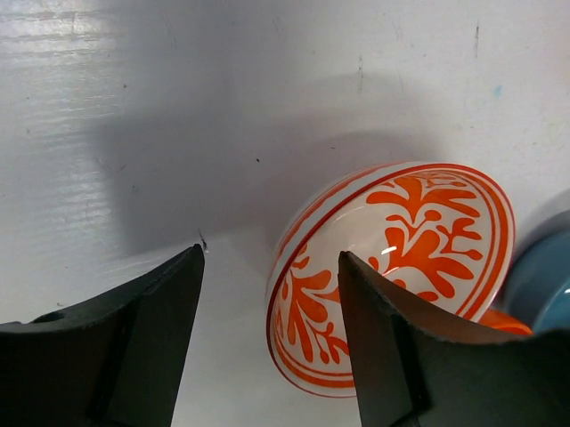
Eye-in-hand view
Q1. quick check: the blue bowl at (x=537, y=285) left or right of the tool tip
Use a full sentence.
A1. The blue bowl at (x=537, y=285) lies to the gripper's right.

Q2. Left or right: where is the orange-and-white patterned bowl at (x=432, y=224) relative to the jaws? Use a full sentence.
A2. To center on the orange-and-white patterned bowl at (x=432, y=224), the arm must translate right.

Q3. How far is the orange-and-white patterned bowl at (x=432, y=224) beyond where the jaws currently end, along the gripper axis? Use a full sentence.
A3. Ignoring sideways offset, the orange-and-white patterned bowl at (x=432, y=224) is ahead of the fingertips along the approach axis by 2.7 cm.

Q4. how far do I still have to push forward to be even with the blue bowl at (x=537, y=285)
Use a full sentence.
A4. Projected onto the approach axis, the distance from the fingertips to the blue bowl at (x=537, y=285) comes to 3.1 cm.

